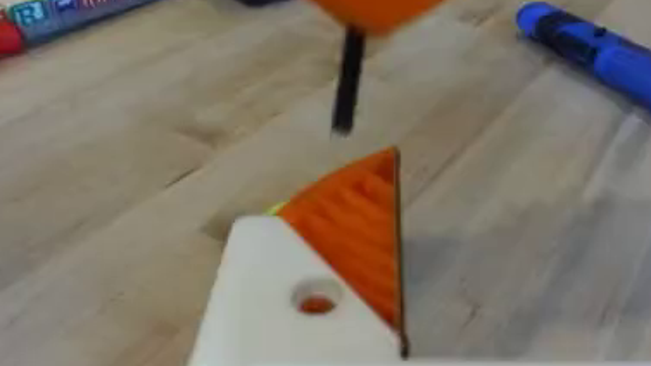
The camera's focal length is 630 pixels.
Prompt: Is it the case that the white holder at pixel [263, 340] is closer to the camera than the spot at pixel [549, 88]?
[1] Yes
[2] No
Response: [1]

